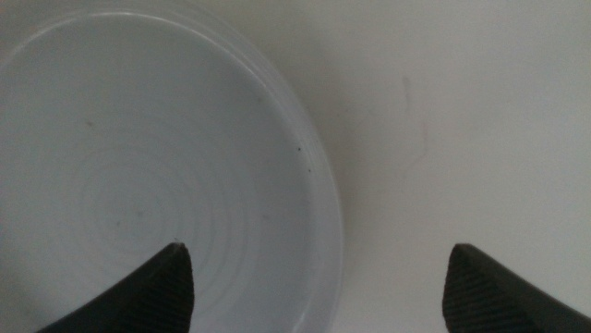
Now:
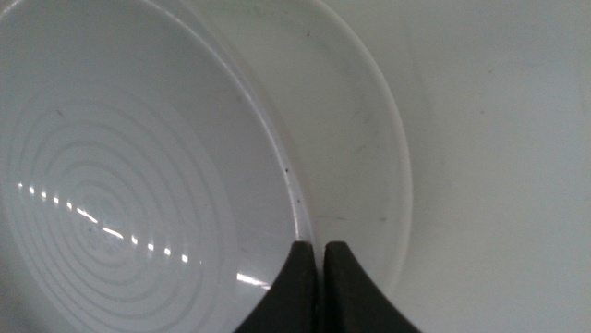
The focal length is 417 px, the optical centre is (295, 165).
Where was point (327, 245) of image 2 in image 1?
on the gripper
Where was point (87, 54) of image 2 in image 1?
out of view
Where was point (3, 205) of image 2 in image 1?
out of view
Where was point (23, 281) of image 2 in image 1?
out of view
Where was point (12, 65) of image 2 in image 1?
out of view
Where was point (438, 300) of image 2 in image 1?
out of view
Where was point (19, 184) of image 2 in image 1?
out of view
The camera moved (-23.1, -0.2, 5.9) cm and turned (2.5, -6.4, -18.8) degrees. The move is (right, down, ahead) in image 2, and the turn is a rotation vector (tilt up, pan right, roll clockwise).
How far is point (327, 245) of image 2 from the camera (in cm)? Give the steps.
In image 1: it moves with the camera, so can't triangulate
Depth ≈ 11.3 cm
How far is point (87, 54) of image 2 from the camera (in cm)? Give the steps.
In image 1: out of view, so can't triangulate
Depth ≈ 13.4 cm
